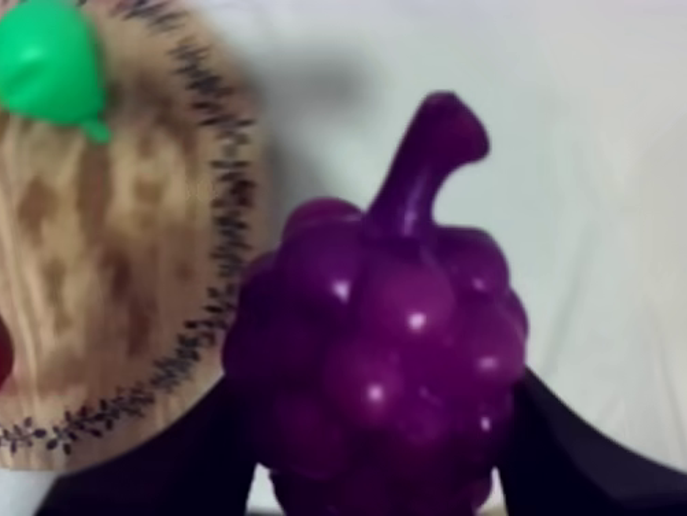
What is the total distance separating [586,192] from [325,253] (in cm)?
34.3

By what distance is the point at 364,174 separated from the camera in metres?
0.325

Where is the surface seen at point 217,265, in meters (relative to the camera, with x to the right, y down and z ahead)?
(-0.071, 0.004, 0.295)

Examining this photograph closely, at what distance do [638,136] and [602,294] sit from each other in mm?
129

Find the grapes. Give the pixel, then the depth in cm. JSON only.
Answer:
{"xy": [381, 343], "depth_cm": 9.0}

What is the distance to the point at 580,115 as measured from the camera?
1.221ft

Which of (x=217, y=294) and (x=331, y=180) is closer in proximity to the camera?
(x=217, y=294)

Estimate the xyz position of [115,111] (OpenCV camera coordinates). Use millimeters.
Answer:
(-132, -83, 279)

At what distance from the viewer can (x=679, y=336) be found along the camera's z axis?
0.406 m

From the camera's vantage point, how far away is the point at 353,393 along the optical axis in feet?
0.295

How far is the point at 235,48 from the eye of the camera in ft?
0.974

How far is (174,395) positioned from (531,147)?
28.9 centimetres

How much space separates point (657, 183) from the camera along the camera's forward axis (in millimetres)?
362

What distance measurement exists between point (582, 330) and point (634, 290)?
67 millimetres

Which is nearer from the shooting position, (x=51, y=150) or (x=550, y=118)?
(x=51, y=150)

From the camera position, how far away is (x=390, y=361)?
0.295 ft

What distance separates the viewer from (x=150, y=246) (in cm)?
28.8

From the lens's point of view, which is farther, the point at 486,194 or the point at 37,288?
the point at 486,194
